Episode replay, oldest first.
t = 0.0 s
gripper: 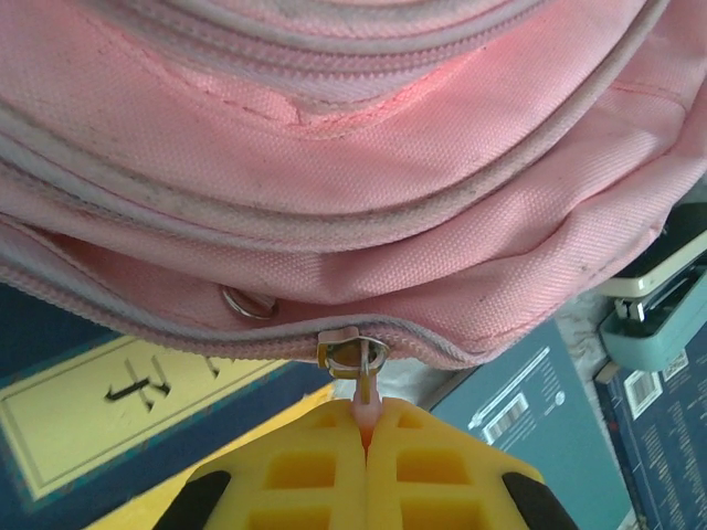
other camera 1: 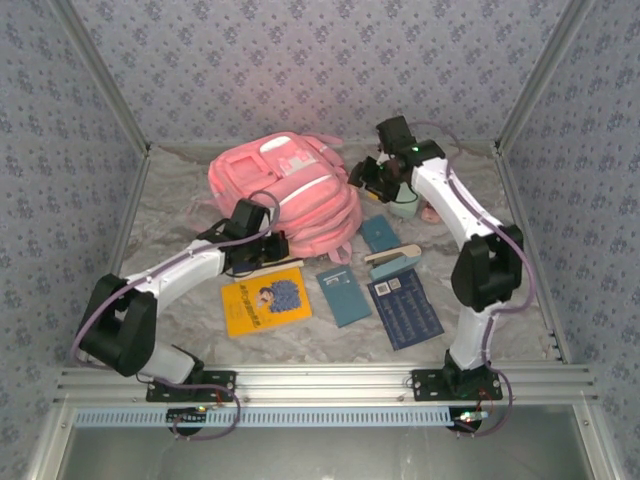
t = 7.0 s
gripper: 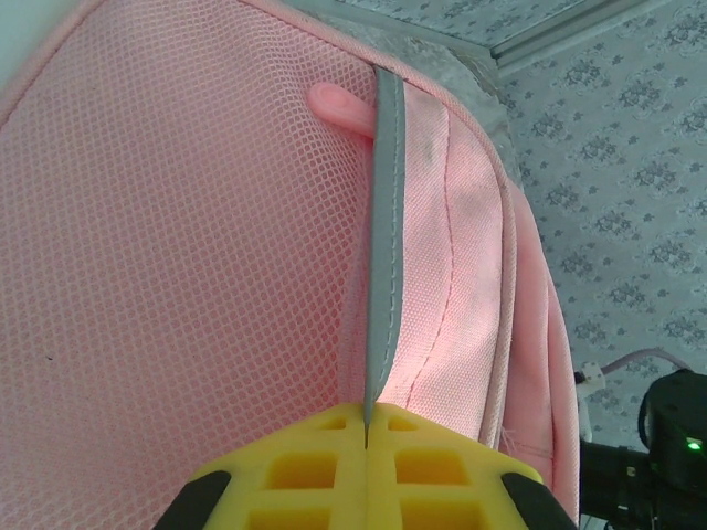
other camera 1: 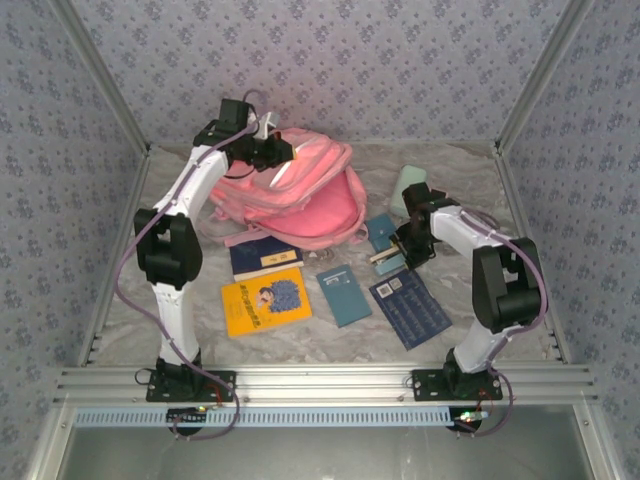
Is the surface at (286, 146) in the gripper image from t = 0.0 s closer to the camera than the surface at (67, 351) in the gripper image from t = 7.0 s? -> yes
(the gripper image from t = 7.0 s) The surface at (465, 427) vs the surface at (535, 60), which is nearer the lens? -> surface at (465, 427)
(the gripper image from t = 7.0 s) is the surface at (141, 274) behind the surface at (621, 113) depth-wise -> no
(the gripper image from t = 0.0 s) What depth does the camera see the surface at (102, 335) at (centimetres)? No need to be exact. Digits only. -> 13
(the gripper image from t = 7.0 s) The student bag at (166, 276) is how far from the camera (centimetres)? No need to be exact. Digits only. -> 11
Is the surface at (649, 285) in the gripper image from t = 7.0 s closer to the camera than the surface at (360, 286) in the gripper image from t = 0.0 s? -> no
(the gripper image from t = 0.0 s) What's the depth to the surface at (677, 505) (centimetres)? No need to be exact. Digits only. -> 30
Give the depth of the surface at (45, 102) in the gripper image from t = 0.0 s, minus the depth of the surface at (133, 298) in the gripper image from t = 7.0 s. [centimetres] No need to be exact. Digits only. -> -4
